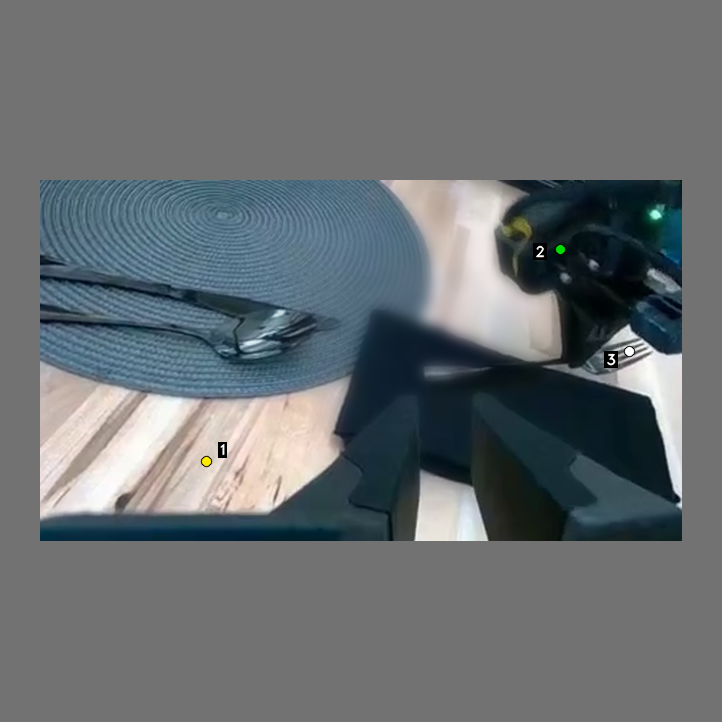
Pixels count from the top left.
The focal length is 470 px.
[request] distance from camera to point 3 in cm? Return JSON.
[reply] {"answer_cm": 43.0}
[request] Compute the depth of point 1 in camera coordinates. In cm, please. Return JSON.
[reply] {"answer_cm": 25.9}
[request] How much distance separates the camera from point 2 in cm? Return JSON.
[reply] {"answer_cm": 27.2}
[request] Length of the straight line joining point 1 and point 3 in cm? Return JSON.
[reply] {"answer_cm": 38.5}
